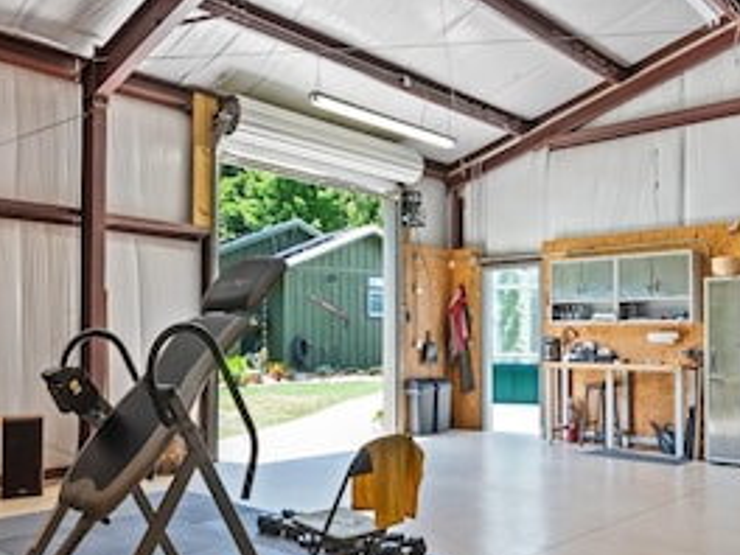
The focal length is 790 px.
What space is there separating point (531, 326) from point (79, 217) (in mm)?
5920

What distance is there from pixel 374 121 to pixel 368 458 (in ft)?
18.2

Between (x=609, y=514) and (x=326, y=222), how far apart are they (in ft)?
42.9

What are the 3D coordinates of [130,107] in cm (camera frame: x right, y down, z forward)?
(-226, -160, 732)

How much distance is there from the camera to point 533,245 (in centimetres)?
998

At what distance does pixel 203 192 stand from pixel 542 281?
14.2ft

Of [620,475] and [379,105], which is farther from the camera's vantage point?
[379,105]

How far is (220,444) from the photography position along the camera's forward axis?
27.2 feet

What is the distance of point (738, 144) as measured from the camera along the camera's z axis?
8276mm

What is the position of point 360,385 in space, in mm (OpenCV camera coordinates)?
(-213, 2037, 15152)

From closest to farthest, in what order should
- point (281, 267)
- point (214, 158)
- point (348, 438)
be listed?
point (281, 267) < point (214, 158) < point (348, 438)

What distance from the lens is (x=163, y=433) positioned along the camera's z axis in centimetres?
228

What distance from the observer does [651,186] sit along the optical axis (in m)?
8.89

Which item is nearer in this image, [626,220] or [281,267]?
[281,267]

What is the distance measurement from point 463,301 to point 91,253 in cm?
509

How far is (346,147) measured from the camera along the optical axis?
8.75 m

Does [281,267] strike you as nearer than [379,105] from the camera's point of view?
Yes

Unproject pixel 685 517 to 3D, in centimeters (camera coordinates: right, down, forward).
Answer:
(222, 168, 570)

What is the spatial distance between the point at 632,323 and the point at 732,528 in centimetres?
378

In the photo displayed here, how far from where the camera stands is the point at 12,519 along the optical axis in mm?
5494

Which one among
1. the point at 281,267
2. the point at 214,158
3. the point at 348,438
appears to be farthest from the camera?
the point at 348,438

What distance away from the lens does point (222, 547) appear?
187 inches

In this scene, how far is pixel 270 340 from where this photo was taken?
51.2 feet
